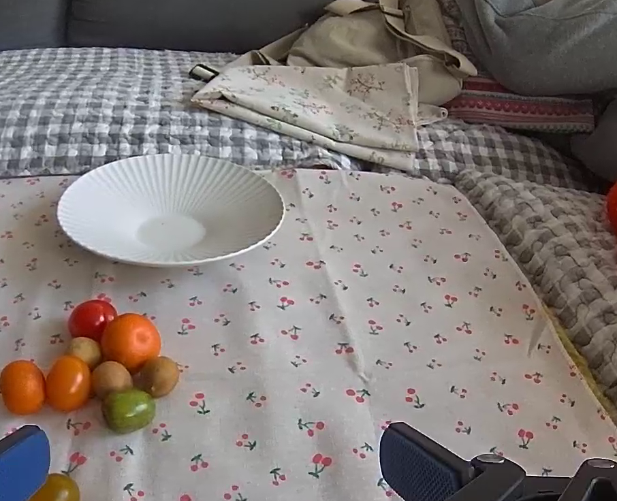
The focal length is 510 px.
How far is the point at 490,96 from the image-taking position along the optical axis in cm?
74.9

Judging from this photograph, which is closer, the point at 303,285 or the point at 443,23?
the point at 303,285

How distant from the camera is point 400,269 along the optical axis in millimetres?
494

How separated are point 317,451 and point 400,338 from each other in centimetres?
13.5

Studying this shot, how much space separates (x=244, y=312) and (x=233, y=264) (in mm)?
68

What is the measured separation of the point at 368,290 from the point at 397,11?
24.99 inches

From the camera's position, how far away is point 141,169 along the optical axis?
527 millimetres

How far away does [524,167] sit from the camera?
71.0 cm

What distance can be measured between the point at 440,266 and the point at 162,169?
31.0 centimetres

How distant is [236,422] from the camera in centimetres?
31.6

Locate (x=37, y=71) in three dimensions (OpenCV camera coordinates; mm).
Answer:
(-461, -333, 769)

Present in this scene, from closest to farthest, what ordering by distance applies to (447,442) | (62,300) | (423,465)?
(423,465) → (447,442) → (62,300)

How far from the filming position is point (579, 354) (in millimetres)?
398

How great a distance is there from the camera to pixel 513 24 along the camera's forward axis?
67.3 centimetres

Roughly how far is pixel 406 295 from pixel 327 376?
0.134 m

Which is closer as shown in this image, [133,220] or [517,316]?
[517,316]

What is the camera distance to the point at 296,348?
38.4cm

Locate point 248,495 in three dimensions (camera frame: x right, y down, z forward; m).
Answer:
(-0.032, 0.143, 0.272)

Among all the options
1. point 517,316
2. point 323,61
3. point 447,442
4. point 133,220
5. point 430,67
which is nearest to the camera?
point 447,442

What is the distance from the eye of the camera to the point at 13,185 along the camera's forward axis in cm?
53.1

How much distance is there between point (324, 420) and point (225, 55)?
32.90 inches

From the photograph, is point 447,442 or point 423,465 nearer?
point 423,465

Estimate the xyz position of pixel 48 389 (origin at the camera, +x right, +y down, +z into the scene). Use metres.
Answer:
(-0.167, 0.088, 0.289)
